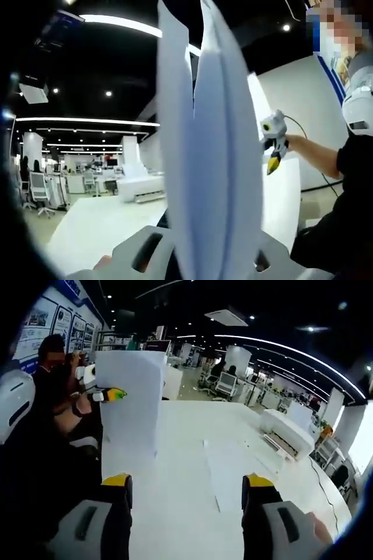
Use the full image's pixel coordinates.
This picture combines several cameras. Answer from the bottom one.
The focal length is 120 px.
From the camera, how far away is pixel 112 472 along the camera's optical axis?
0.272m

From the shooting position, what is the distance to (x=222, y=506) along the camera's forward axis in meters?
0.257

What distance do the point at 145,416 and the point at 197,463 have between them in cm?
22.7

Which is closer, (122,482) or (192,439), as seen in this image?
(122,482)

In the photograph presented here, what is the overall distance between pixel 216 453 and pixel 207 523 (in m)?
0.264

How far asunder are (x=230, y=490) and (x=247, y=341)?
593.6cm

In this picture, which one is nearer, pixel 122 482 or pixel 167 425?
pixel 122 482

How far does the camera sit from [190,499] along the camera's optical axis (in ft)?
0.877

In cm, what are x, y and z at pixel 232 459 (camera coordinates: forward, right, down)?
(43.0, 17.3, 14.4)

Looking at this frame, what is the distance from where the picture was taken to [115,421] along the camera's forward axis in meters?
0.308

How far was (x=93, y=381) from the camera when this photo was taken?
25.2 centimetres

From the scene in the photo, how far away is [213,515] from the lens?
0.233m

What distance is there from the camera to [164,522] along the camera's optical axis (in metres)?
0.200

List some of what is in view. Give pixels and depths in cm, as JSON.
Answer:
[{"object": "table", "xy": [186, 455], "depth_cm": 40.6}]

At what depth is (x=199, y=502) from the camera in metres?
0.263

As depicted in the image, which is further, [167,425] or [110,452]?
[167,425]

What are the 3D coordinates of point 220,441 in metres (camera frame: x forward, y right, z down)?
(0.513, 0.147, 0.087)

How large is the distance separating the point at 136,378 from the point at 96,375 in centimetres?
14.3
